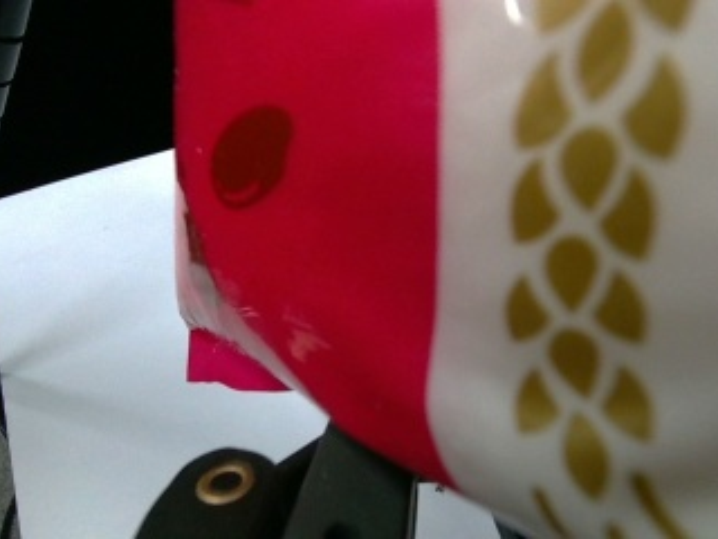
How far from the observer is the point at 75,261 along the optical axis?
11.46 inches

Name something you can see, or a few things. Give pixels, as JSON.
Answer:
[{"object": "bag", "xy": [582, 225]}]

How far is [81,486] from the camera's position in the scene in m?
0.179

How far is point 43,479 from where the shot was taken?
183mm

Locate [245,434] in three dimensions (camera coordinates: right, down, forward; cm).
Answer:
(-4.3, 6.3, 18.9)

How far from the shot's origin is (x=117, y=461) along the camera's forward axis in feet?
0.609

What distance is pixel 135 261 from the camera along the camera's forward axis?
286 mm

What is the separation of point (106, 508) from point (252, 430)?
0.176 ft

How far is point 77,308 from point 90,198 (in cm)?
12.4

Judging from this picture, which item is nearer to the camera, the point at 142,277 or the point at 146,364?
the point at 146,364

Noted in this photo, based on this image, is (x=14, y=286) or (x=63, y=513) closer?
(x=63, y=513)

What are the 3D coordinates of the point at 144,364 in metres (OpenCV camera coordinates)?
(-0.095, 0.043, 0.222)

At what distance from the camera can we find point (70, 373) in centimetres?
22.3

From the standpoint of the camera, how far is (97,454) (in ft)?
0.620

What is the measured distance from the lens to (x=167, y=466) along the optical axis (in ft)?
0.596

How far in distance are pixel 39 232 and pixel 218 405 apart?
0.205 metres
